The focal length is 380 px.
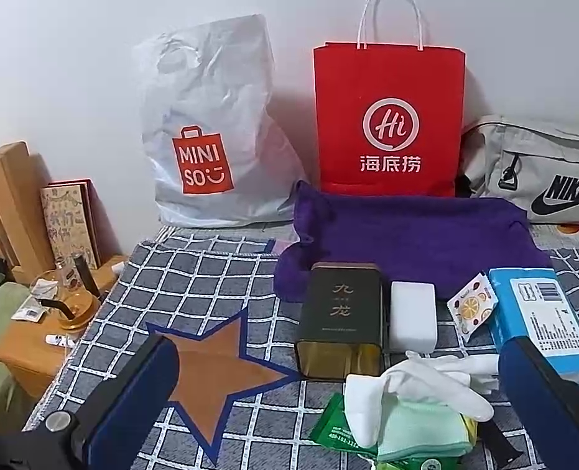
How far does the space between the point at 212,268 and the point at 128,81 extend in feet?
1.47

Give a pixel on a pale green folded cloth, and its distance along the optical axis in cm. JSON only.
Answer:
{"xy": [420, 432], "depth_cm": 24.5}

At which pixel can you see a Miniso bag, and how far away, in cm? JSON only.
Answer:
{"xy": [212, 128], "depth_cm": 50.5}

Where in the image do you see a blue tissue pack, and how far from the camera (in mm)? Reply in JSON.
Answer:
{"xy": [541, 320], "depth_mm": 319}

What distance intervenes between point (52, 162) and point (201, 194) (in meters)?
0.54

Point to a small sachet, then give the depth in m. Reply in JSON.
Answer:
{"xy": [470, 309], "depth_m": 0.391}

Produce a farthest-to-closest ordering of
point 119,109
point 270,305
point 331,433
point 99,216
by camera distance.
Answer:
1. point 99,216
2. point 119,109
3. point 270,305
4. point 331,433

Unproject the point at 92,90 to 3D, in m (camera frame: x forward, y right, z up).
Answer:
(0.708, -0.436, 0.305)

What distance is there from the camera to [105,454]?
0.225 feet

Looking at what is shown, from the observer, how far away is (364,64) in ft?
1.67

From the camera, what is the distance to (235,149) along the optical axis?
0.52 m

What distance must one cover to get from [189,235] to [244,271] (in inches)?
5.25

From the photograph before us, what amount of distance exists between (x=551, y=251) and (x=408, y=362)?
1.326 feet

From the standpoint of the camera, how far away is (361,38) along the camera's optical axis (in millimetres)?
592

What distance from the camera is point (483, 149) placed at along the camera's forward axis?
572mm

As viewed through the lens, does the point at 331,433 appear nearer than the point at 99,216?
Yes

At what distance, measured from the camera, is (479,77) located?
59.4 centimetres

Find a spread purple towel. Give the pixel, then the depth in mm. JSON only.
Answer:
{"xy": [420, 233], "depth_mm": 564}

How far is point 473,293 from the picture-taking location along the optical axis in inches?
15.67

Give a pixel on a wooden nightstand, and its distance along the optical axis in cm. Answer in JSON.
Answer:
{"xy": [45, 351], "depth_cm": 63.0}

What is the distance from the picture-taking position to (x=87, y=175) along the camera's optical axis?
82.0 centimetres

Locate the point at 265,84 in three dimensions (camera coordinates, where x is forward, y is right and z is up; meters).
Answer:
(0.500, -0.037, 0.206)

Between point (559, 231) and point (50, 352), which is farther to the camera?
point (50, 352)
